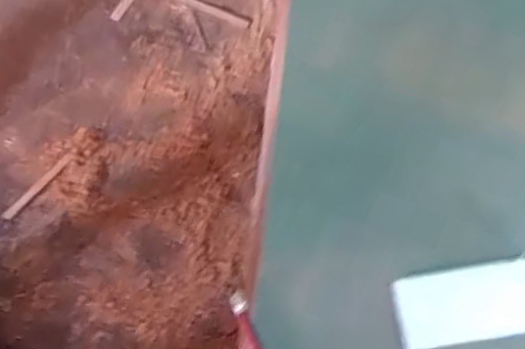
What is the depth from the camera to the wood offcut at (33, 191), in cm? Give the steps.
Opposite edges: (4, 220), (72, 155)
Physical size across the line of sight ≈ 18.9 cm
Size in the image = √((72 - 4)² + (220 - 155)²) = 94 px
Focal length ≈ 650 px
Distance from the camera = focal length · physical size / size in the image = 650 · 18.9 / 94 = 130.7 cm
